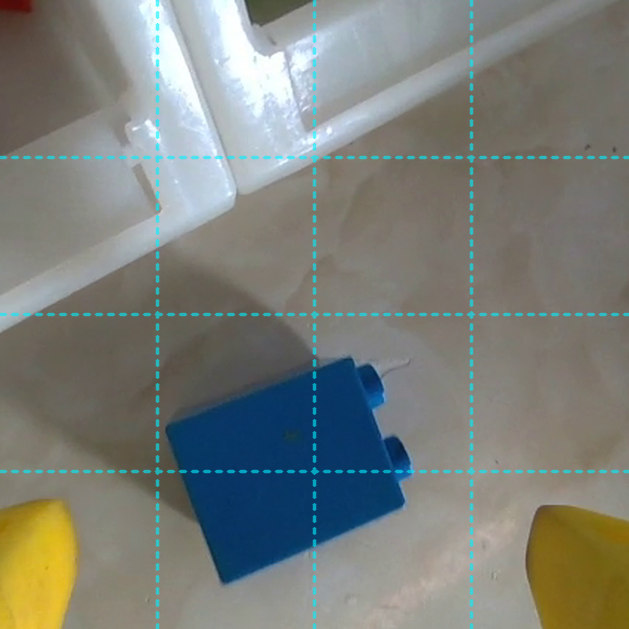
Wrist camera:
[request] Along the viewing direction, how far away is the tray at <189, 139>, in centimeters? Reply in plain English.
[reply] From the viewpoint of this photo, the tray at <189, 139> is 10.1 centimeters away.
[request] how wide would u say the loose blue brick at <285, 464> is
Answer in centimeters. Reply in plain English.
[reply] A grasp on the loose blue brick at <285, 464> requires a jaw opening of about 3.8 centimeters.
